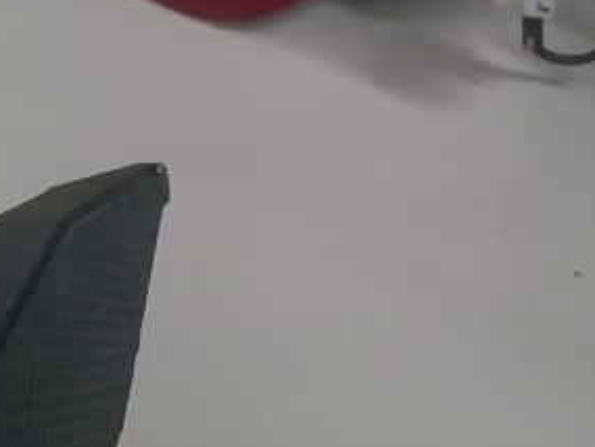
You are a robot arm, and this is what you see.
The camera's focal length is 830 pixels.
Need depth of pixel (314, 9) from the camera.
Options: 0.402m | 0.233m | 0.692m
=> 0.402m
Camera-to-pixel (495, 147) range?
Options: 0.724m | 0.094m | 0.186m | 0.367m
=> 0.367m
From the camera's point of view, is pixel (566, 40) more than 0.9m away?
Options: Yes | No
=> No
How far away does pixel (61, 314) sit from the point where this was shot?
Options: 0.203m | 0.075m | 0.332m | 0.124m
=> 0.075m
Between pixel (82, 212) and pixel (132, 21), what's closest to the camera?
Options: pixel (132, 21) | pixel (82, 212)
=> pixel (82, 212)
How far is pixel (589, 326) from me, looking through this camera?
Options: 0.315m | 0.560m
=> 0.315m
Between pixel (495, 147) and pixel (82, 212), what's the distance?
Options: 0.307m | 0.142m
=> 0.307m
